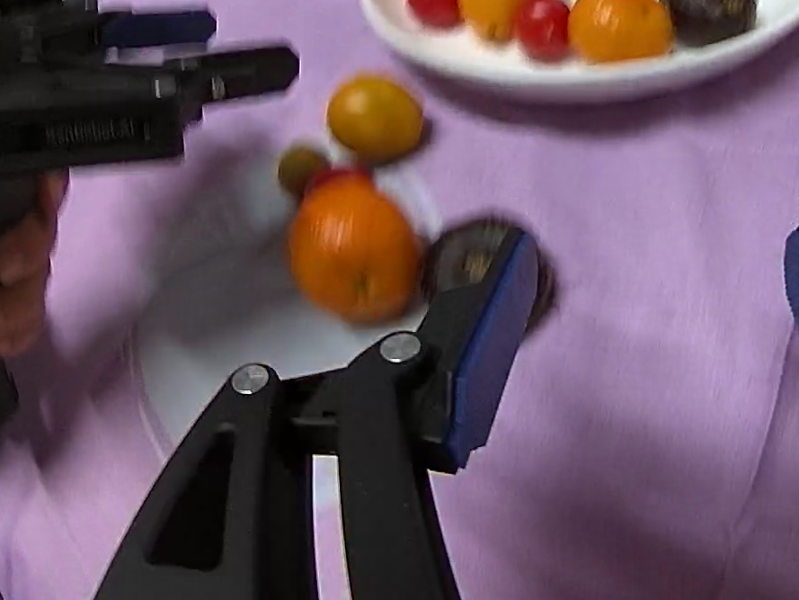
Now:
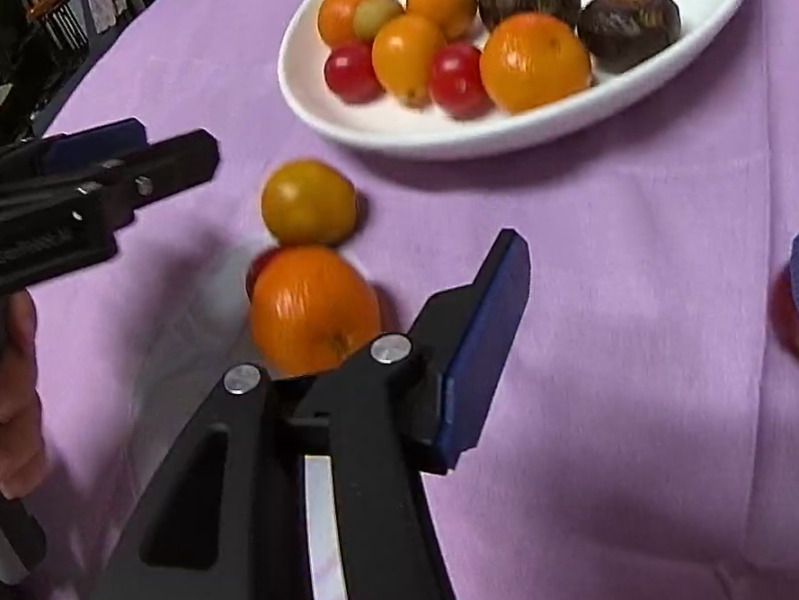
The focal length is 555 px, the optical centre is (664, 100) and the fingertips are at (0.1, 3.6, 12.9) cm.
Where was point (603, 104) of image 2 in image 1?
[677, 75]
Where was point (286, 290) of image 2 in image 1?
[331, 216]
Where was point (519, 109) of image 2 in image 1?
[599, 62]
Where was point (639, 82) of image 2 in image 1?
[713, 61]
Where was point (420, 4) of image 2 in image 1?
out of view
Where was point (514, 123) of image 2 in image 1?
[591, 76]
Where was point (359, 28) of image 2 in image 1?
out of view
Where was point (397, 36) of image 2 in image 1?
out of view
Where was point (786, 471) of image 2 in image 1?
[792, 464]
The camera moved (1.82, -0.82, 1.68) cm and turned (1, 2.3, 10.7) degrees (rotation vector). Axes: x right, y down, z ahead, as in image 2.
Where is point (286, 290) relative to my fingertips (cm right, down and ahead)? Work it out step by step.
In image 1: (331, 216)
Lens distortion: too large to triangulate
Depth ~ 13.1 cm
Right of the camera ~ -11.4 cm
Down from the camera ~ 5.7 cm
From the fingertips = (right, down, depth) - fingertips = (-11.4, 5.7, 13.1) - (0.1, 3.6, 12.9) = (-11.5, 2.1, 0.2) cm
Would closing now pinch that exact spot? no
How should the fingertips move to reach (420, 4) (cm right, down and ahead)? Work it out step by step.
In image 1: out of view, so can't triangulate
Depth ~ 24.7 cm
Right of the camera ~ -11.8 cm
Down from the camera ~ -4.6 cm
From the fingertips = (right, down, depth) - fingertips = (-11.8, -4.6, 24.7) - (0.1, 3.6, 12.9) = (-11.9, -8.2, 11.8) cm
Would closing now pinch that exact spot? no
